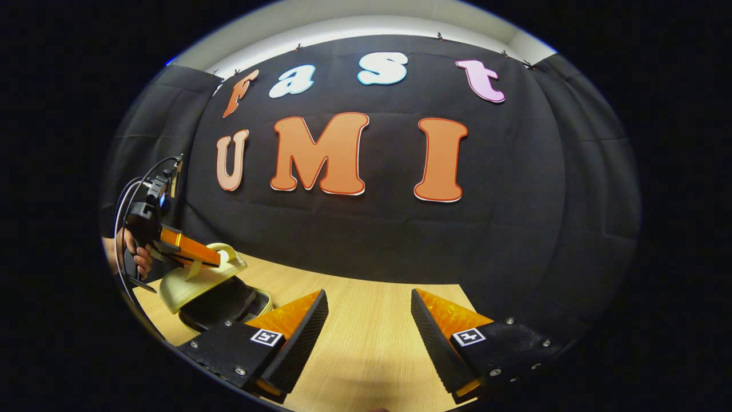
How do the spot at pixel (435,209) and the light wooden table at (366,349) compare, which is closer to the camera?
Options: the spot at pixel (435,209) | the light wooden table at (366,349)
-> the light wooden table at (366,349)
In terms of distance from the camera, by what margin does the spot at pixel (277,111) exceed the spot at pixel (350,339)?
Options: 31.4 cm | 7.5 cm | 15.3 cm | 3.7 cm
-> 15.3 cm
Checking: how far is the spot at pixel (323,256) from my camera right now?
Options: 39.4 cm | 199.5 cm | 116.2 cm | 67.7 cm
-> 67.7 cm
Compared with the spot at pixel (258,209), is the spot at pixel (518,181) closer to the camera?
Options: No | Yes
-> Yes
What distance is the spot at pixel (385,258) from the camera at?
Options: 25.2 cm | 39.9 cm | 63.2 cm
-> 63.2 cm
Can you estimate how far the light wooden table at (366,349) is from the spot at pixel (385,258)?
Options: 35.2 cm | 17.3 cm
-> 35.2 cm
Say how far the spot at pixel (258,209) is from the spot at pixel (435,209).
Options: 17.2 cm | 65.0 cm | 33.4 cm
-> 65.0 cm
